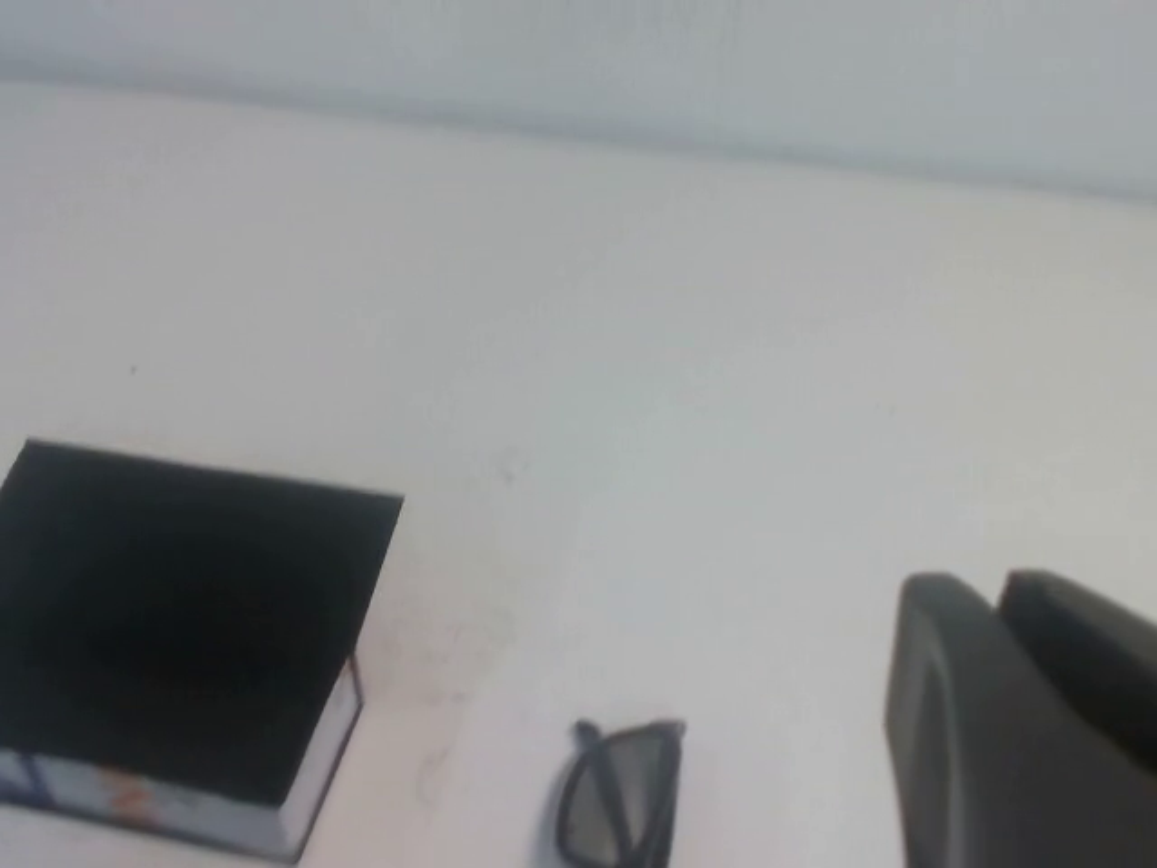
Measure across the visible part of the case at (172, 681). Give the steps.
Actual size: about 14.9 cm
Opposite edges: (150, 830), (205, 467)
Size in pixels = sqrt((205 - 150)^2 + (830 - 467)^2) = 367 px
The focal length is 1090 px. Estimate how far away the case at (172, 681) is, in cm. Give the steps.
Distance from the camera = focal length * actual size / size in pixels = 1090 * 14.9 / 367 = 44.3 cm
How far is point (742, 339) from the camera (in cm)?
62.9
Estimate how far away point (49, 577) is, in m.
0.440
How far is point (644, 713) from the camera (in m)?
0.450
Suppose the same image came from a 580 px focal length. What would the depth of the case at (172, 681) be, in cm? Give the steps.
Distance from the camera = focal length * actual size / size in pixels = 580 * 14.9 / 367 = 23.5 cm
